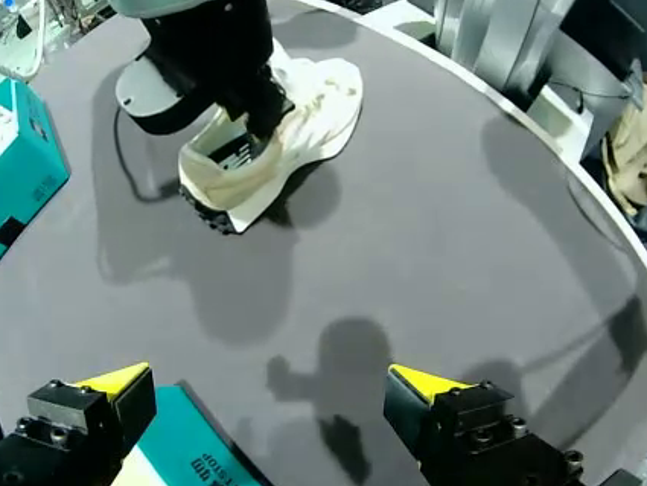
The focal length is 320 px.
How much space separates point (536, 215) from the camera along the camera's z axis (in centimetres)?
37.6

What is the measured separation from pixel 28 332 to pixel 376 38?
0.780m

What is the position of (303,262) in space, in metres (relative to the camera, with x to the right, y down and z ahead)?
(-0.022, 0.022, 0.356)

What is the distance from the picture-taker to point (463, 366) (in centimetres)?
31.0

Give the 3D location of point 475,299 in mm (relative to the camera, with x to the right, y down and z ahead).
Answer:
(176, 62, 337)

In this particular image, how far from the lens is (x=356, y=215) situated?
0.376 metres

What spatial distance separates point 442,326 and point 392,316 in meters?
0.059

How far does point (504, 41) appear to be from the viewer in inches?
22.85

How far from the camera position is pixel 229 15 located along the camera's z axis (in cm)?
14.9

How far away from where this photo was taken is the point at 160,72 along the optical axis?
0.581 feet

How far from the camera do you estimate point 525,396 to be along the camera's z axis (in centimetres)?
29.2

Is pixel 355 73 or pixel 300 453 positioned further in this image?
pixel 355 73

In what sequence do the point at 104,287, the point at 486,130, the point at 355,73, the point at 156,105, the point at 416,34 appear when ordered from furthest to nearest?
1. the point at 416,34
2. the point at 486,130
3. the point at 355,73
4. the point at 104,287
5. the point at 156,105

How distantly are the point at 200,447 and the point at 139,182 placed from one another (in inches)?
14.16

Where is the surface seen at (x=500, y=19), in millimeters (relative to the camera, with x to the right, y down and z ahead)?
(426, -513, 526)

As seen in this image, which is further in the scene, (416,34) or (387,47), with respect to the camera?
(416,34)

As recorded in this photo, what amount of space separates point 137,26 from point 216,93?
0.741 metres

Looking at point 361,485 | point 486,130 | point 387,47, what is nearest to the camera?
point 361,485

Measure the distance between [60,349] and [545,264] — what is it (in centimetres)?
66.2

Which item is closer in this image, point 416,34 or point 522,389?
point 522,389

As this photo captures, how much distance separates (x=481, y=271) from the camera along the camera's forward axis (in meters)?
0.348

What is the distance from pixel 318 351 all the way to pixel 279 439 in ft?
0.340

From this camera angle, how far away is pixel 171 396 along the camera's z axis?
27.4 centimetres
